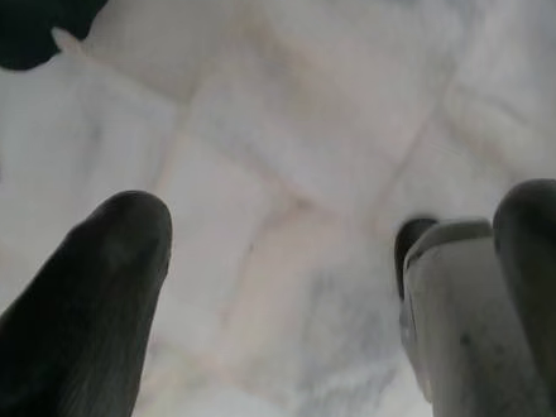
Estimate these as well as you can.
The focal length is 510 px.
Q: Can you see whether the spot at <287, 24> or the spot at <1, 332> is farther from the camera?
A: The spot at <287, 24>
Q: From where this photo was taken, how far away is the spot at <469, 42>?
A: 56.1 centimeters
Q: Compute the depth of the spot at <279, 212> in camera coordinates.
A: 61.1 centimeters
